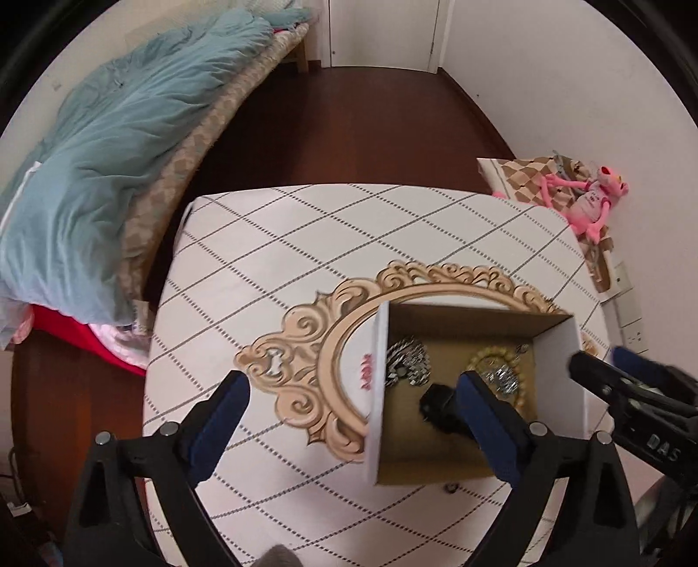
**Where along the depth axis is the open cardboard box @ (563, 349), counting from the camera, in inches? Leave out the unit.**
7.2

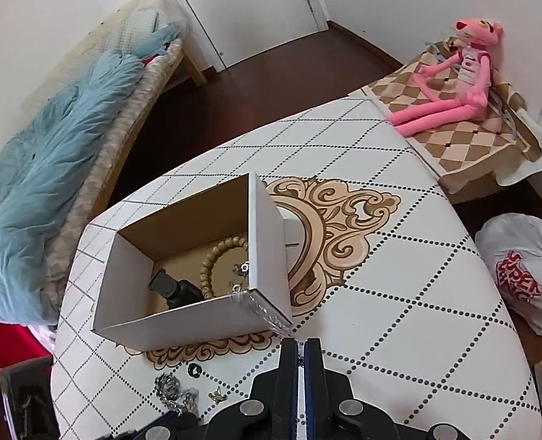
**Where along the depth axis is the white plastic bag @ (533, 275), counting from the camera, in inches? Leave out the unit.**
14.5

